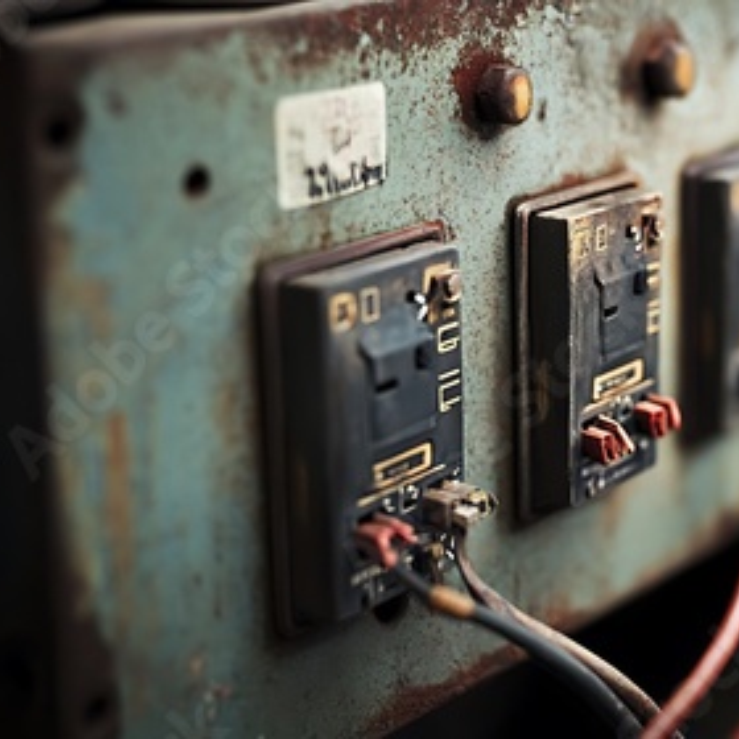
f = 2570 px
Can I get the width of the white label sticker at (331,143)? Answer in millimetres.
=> Something like 35 millimetres.
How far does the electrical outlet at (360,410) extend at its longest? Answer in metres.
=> Roughly 0.105 metres at its longest.
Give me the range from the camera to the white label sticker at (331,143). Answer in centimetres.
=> Maybe 68.9 centimetres.
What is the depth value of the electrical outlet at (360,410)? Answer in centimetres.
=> Roughly 68.5 centimetres.
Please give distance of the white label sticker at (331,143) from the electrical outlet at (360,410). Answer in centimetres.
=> The distance is about 7.2 centimetres.
